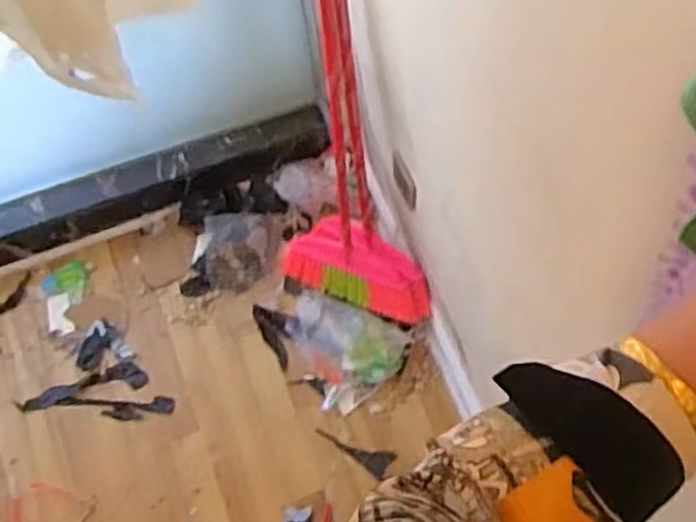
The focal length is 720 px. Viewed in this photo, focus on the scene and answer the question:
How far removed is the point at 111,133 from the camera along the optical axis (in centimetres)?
146.9

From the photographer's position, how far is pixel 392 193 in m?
1.469

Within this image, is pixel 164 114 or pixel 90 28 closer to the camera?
pixel 90 28

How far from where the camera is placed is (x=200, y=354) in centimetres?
149.8

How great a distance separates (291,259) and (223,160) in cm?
25.0

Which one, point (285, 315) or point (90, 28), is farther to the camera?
point (285, 315)

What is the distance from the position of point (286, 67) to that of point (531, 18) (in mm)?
883

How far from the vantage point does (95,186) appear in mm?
1521

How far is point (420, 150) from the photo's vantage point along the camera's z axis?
1.147m

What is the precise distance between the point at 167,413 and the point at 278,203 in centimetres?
49.6

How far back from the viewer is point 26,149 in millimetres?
1376

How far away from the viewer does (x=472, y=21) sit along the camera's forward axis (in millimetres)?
820

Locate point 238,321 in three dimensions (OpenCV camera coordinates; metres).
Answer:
(-0.225, 0.130, 1.510)

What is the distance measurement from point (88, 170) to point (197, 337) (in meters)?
0.391

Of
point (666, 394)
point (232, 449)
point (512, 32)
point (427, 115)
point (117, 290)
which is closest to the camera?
point (666, 394)

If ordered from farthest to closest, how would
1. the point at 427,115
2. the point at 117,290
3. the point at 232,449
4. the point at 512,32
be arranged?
the point at 117,290, the point at 232,449, the point at 427,115, the point at 512,32

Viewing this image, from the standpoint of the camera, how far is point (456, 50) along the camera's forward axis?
877mm

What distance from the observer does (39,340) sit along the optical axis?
4.947 ft

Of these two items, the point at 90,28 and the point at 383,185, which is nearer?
the point at 90,28

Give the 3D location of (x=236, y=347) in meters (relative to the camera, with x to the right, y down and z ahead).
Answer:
(-0.227, 0.182, 1.489)

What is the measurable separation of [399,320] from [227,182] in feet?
1.547

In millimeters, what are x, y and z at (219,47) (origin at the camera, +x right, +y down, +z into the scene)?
(-245, -412, 1469)

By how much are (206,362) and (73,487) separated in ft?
1.118
